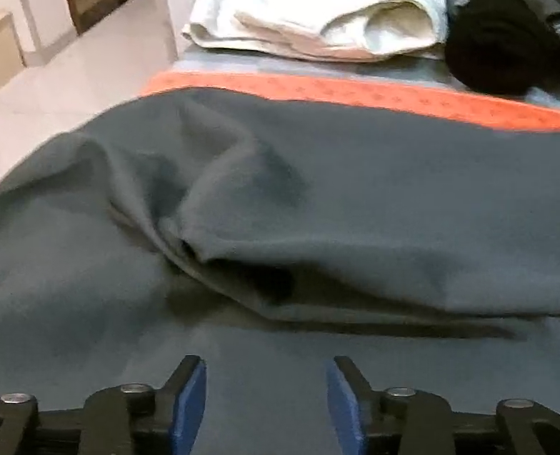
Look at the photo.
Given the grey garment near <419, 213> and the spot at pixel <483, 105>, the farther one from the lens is the spot at pixel <483, 105>.
